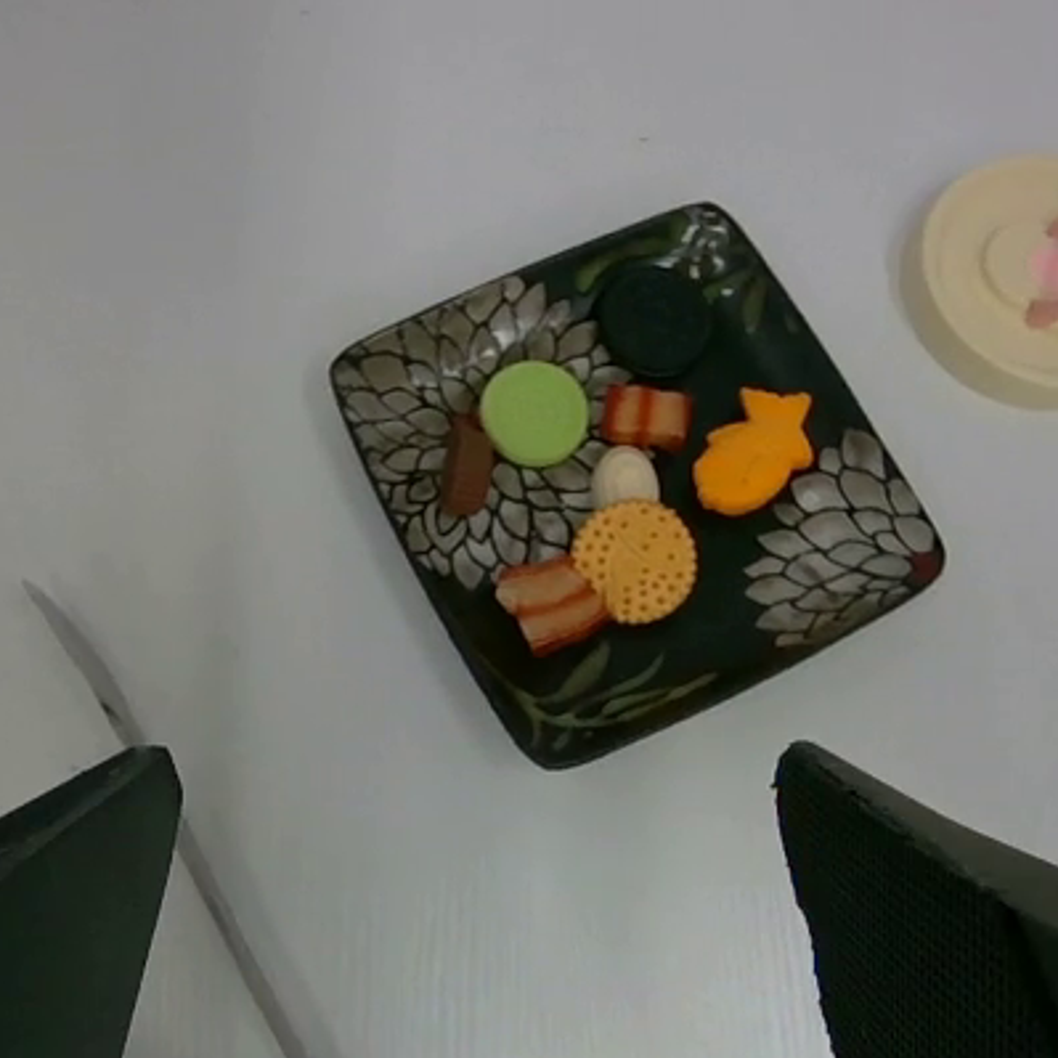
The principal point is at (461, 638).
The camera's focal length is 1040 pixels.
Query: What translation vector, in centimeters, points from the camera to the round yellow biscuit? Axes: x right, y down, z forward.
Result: (6.6, -3.4, 39.7)
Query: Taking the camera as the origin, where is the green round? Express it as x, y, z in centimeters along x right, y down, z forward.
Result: (2.9, -9.2, 42.0)
